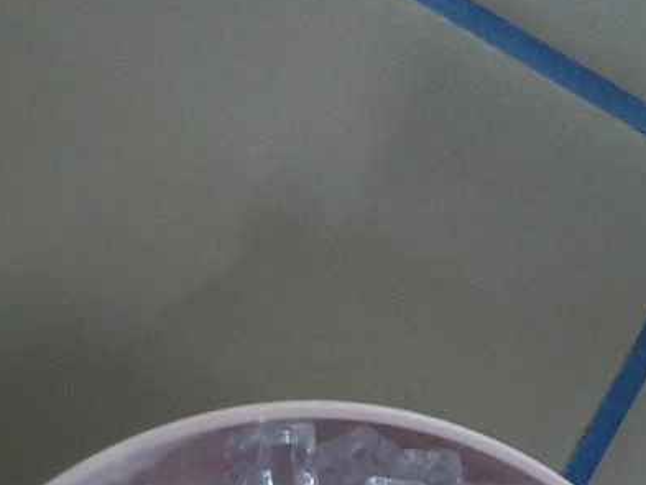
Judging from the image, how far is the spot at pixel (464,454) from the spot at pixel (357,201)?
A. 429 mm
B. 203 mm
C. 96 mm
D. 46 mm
C
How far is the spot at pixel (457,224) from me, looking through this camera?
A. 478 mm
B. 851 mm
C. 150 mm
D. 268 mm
D
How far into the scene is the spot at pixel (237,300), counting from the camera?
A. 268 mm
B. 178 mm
A
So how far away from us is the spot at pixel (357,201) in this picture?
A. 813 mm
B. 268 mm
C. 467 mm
B
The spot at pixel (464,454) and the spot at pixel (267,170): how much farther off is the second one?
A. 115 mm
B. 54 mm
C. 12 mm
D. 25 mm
B
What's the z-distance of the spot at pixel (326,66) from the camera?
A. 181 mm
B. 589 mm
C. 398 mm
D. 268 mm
D
